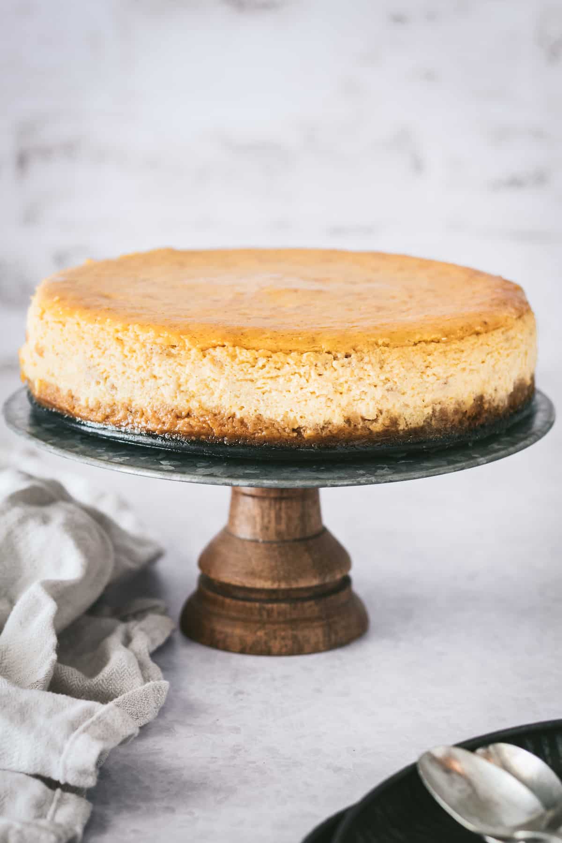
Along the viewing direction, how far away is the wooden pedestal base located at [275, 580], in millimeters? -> 845 mm
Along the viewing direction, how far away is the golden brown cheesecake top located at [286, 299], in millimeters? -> 814 mm
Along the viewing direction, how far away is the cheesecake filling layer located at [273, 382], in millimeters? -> 750 mm
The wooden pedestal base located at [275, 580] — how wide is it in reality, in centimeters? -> 8.0 cm
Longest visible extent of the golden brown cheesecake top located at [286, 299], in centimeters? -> 22.2 cm
